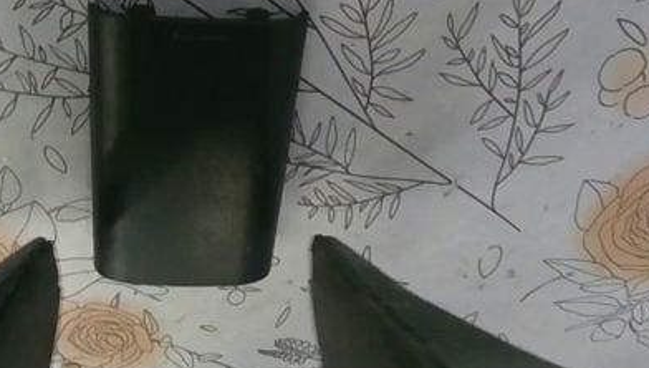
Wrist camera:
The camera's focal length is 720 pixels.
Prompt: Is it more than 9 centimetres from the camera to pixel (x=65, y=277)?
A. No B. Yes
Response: B. Yes

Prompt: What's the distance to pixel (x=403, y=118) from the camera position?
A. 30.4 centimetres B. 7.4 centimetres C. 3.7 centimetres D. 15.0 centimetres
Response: D. 15.0 centimetres

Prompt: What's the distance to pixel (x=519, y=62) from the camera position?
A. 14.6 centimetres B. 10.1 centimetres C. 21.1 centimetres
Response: A. 14.6 centimetres

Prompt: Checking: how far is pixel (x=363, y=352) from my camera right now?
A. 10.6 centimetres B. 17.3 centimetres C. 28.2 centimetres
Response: A. 10.6 centimetres

